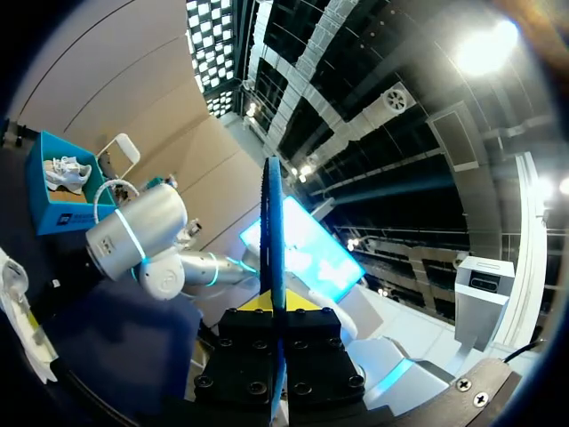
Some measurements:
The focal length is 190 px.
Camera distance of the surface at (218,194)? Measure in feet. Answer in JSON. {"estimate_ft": 7.2}
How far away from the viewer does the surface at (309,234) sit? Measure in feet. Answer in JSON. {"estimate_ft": 5.5}
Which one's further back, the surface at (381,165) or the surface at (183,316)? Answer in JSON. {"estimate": "surface at (381,165)"}
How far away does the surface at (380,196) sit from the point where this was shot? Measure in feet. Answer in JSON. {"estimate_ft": 16.3}
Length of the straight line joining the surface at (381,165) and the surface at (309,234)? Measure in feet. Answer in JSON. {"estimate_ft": 12.9}
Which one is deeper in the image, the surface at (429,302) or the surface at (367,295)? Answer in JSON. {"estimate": "surface at (429,302)"}
